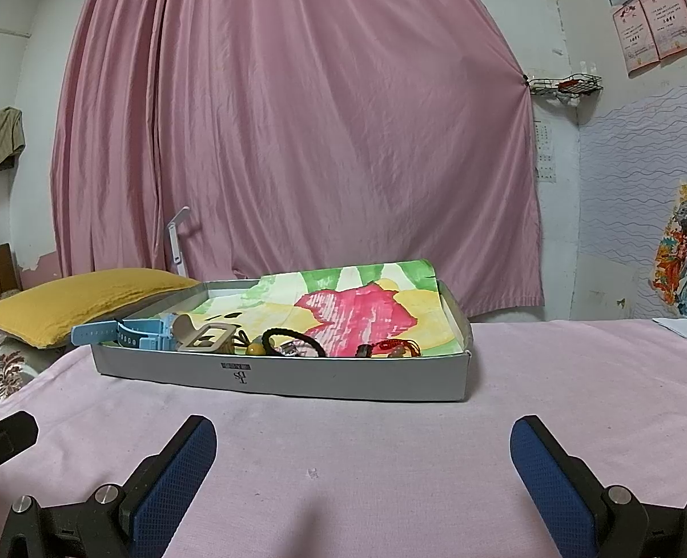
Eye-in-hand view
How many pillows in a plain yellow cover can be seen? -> Just one
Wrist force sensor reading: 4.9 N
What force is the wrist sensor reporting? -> The wrist sensor is reporting 4.9 N.
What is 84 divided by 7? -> 12
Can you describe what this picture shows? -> A shallow box holding a painted sheet and some bands and cords sits on a cloth-covered surface in front of a large curtain, with gripper fingers in the foreground.
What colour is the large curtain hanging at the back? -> Dusty pink
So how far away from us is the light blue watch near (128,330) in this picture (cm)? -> I'd estimate 26.8cm.
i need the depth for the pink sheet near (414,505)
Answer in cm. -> Close to 13.9cm.
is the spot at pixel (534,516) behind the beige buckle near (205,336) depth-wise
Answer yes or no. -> no
